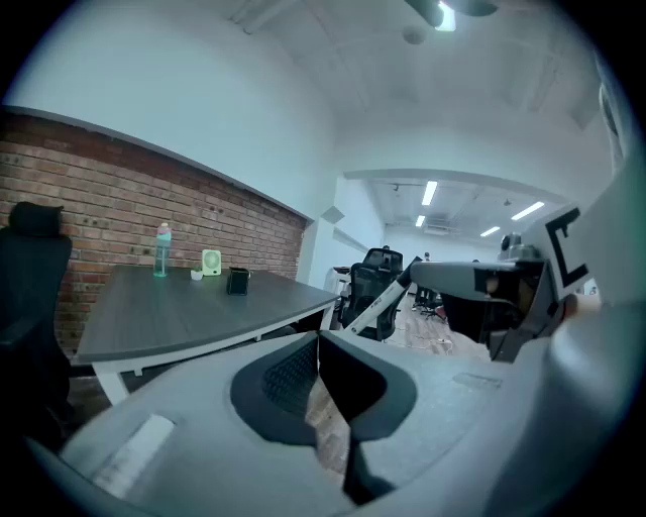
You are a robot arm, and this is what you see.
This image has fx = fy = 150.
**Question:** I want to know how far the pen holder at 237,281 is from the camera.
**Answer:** 26.1 in.

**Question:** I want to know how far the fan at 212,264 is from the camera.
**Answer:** 34.4 in.

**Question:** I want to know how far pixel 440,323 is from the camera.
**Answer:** 107.9 in.

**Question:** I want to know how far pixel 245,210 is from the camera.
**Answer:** 46.7 in.

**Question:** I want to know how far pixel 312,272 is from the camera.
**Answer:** 74.1 in.

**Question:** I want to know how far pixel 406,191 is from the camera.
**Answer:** 141.5 in.

